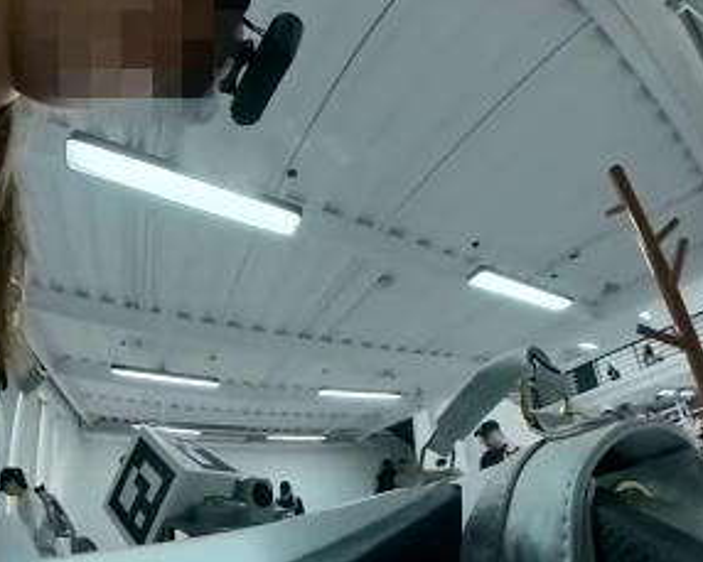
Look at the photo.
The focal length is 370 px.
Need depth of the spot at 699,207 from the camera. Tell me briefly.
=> It's roughly 2.07 m from the lens.
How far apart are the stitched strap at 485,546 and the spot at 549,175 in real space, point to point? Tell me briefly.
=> Roughly 2.42 m in a straight line.
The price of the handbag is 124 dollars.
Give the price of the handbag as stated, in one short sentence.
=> The handbag costs 124 dollars.
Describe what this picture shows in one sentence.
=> A low, tilted view of a large indoor space with a white ceiling and bright lights, with a pale strapped item and a wooden pole with pegs on the right, and several people in the background.
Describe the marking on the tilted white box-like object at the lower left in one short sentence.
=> It has a bold black-and-white square marker pattern on its side.
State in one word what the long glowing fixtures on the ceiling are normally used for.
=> Lighting
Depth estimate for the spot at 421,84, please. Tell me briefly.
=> It's about 1.69 m away.
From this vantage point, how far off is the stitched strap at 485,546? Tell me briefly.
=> Somewhere near 0.09 m.
